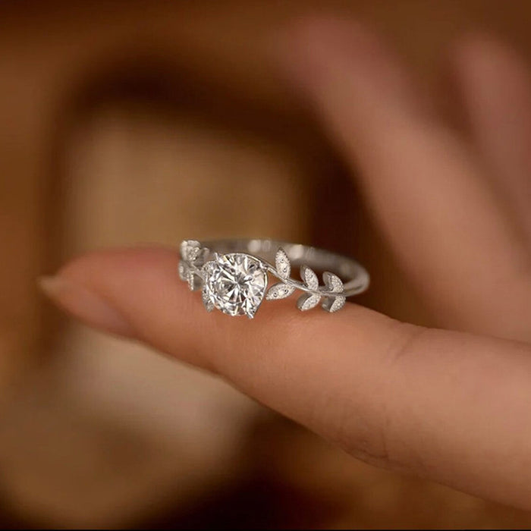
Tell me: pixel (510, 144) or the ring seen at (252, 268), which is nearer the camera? ring seen at (252, 268)
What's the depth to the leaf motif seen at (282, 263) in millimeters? 106
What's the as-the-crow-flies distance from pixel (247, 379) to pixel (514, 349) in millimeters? 25
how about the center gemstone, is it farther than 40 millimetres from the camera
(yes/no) yes
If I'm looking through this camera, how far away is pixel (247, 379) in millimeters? 101
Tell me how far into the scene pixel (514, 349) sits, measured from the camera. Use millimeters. 92
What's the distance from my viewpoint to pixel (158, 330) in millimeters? 106
